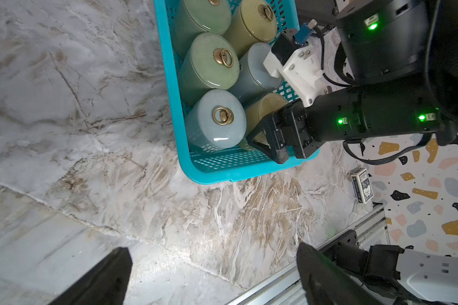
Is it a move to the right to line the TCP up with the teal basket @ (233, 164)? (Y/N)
Y
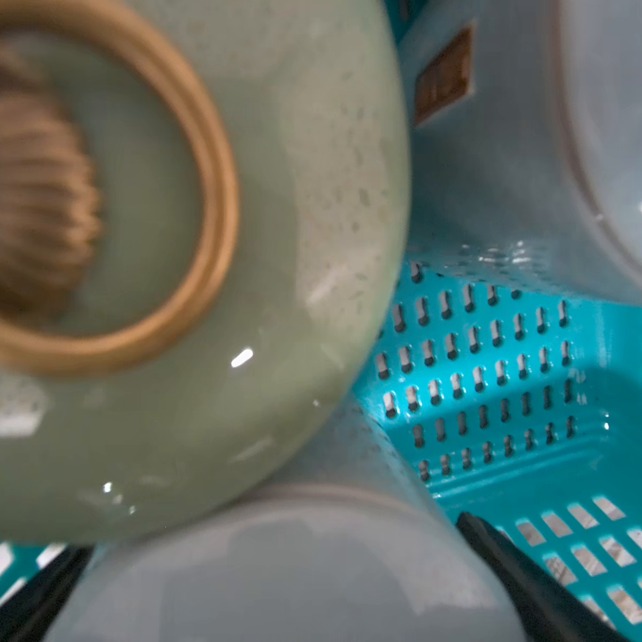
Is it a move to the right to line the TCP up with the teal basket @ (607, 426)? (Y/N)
Y
